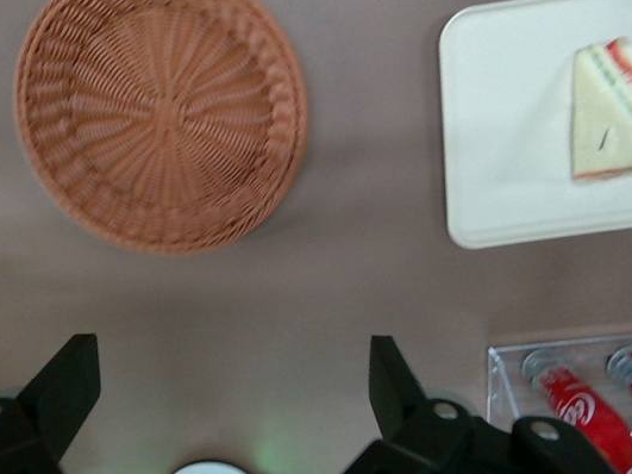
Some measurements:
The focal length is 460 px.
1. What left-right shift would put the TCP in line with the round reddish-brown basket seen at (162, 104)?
0.103 m left, approximately.
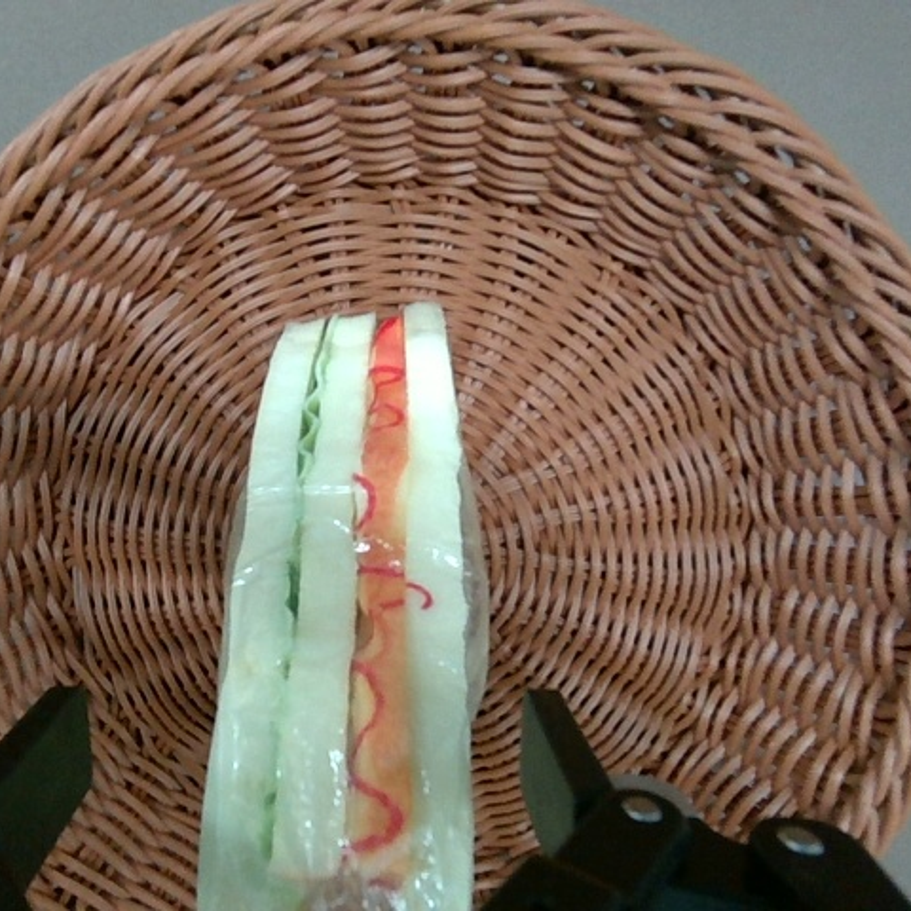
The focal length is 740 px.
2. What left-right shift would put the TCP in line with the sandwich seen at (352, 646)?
0.009 m right, approximately.
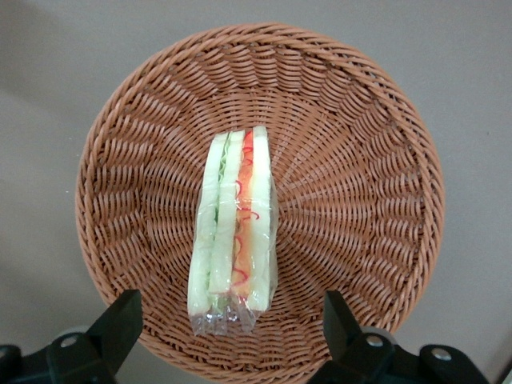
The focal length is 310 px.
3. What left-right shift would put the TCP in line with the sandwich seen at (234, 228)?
0.003 m left, approximately.
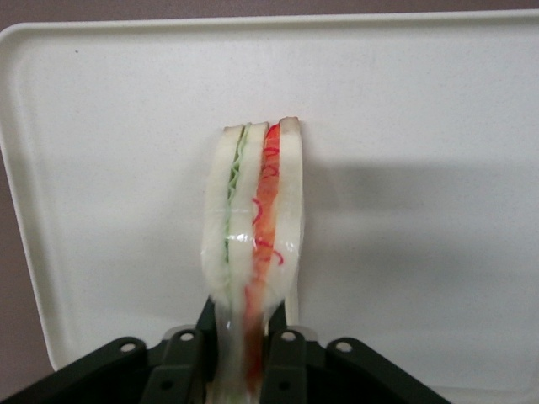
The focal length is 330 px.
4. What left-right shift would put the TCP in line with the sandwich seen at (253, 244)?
0.004 m right, approximately.
